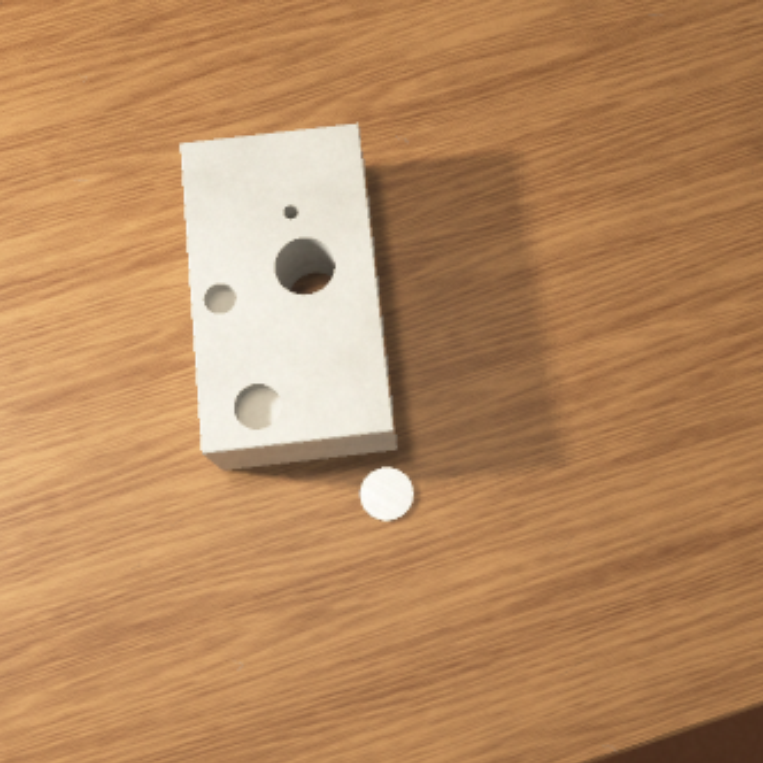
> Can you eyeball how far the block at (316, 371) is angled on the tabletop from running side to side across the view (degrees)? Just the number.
84
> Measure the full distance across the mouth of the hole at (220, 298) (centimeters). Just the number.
1.4
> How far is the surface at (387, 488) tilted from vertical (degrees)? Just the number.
90
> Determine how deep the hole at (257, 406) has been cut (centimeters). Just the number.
0.8
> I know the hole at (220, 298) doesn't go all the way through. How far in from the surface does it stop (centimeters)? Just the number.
0.9
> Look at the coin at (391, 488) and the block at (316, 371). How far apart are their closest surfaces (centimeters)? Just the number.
0.8
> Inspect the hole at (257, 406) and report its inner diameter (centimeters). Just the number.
1.9
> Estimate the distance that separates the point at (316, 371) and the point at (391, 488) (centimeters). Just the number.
6.5
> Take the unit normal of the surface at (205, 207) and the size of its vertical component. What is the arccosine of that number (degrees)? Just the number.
0
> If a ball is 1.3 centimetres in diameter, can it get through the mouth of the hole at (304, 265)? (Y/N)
Y
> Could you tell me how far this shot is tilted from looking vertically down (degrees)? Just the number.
15
